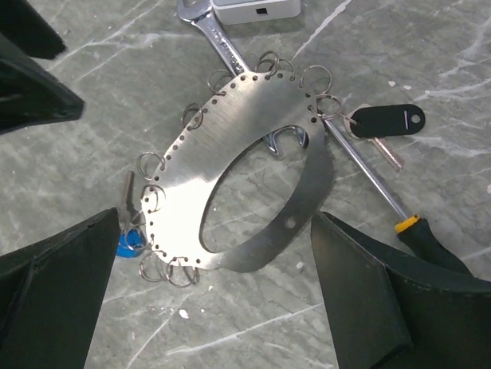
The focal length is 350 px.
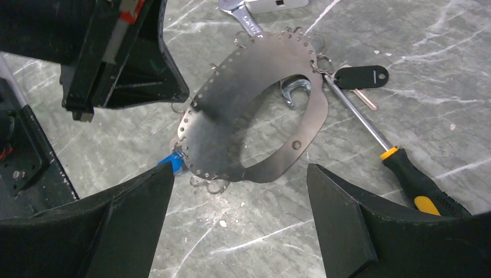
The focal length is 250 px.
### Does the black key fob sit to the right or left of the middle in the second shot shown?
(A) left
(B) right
(B)

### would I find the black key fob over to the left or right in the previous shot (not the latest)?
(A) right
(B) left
(A)

